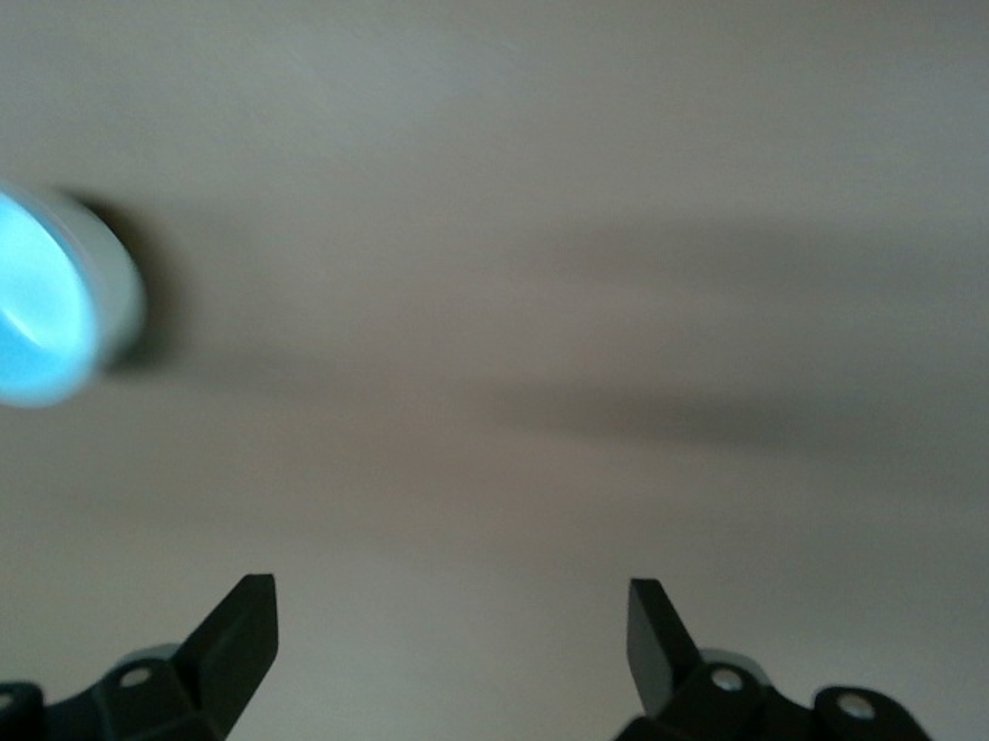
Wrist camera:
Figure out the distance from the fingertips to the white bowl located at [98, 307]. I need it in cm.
approx 29.4 cm
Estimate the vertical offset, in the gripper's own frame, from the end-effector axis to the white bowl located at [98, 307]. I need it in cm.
up 7.6 cm
